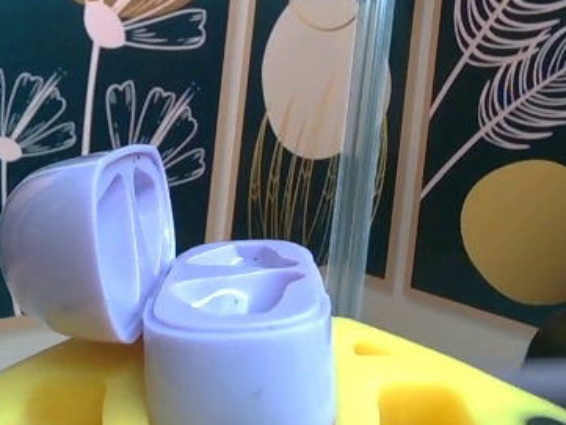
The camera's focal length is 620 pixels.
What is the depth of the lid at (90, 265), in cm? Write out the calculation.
Physical size ≈ 2.1 cm
Endpoints: (73, 158), (102, 341)
Size in pixels = √((102 - 73)² + (341 - 158)²) = 185 px
Distance from the camera = focal length · physical size / size in pixels = 620 · 2.1 / 185 = 7.0 cm
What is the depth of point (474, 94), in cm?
83.2
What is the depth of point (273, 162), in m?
0.84
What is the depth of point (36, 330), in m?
0.62
